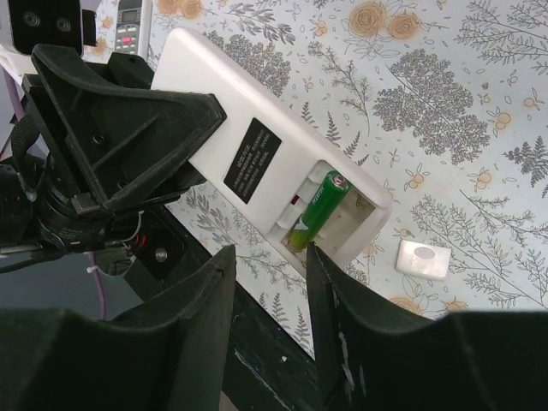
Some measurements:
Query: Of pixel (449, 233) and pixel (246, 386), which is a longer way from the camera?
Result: pixel (246, 386)
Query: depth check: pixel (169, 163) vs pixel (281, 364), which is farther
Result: pixel (281, 364)
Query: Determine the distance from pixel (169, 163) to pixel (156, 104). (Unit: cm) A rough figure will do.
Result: 3 cm
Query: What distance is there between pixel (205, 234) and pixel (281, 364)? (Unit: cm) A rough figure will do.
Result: 19 cm
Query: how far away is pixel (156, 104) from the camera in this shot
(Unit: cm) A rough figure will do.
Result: 16 cm
